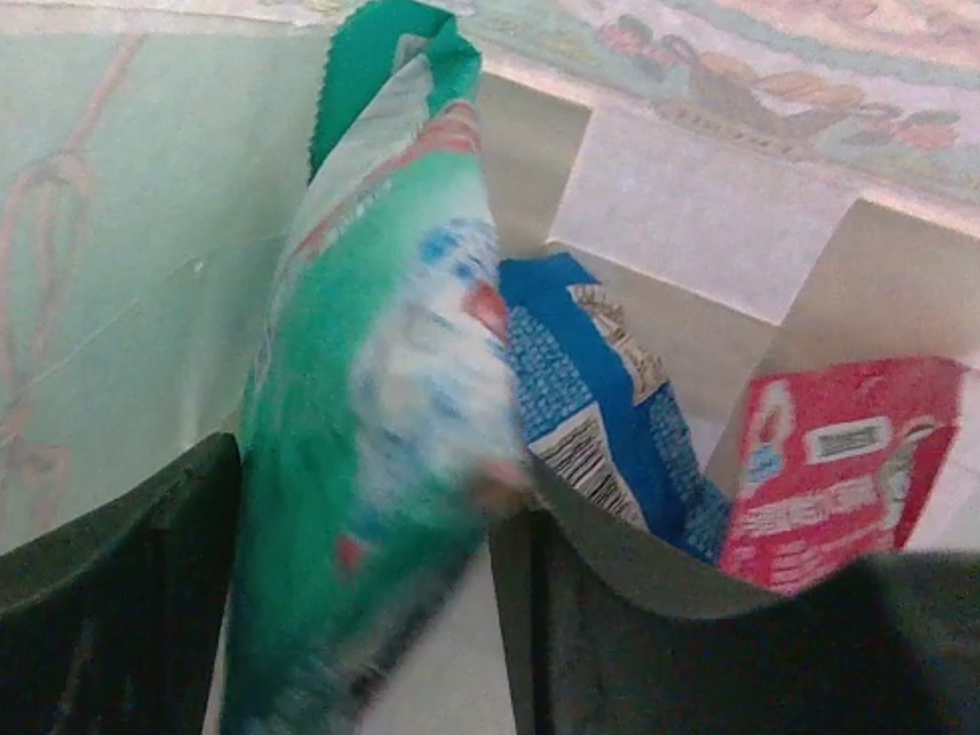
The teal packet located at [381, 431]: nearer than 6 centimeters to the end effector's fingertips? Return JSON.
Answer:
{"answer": true}
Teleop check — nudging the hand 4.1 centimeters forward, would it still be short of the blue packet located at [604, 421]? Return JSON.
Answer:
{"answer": false}
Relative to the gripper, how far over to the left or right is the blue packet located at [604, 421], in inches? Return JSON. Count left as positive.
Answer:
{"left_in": -2.2}
